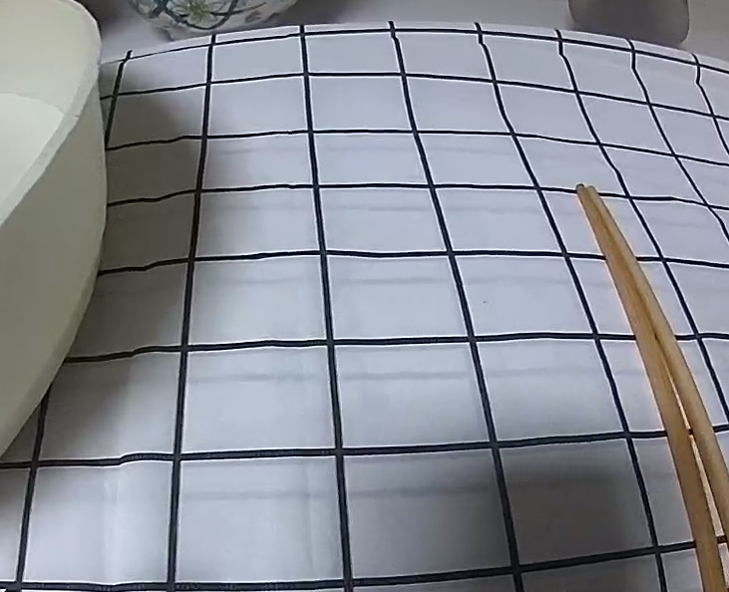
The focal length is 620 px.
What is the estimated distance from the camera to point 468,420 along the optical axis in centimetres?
18.3

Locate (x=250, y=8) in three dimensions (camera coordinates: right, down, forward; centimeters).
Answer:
(-5.5, -15.6, 29.9)

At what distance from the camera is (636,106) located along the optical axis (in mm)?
308

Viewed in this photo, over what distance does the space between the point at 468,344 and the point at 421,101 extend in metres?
0.140

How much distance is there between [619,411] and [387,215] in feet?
0.367

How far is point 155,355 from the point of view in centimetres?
18.9

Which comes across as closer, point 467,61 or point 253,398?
point 253,398

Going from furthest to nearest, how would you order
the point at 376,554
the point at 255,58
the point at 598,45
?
the point at 598,45 → the point at 255,58 → the point at 376,554

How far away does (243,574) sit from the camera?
0.478 feet

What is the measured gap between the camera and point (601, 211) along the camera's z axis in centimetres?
24.7

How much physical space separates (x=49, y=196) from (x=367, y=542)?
0.122 meters

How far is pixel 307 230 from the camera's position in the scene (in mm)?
229

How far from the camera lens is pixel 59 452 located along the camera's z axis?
0.164m

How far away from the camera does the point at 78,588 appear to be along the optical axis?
0.451 feet

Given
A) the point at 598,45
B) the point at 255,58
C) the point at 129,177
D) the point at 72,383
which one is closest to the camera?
the point at 72,383

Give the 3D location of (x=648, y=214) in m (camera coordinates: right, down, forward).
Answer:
(0.128, -0.041, 0.255)

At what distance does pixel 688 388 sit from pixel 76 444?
203 mm

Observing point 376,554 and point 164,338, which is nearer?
point 376,554

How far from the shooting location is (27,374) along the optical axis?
0.147 metres

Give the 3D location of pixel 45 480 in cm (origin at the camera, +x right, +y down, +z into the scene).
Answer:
(-9.4, 5.2, 15.7)

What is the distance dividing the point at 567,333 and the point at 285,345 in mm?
97

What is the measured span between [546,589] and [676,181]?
0.215 m

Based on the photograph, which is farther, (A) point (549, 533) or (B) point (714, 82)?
(B) point (714, 82)
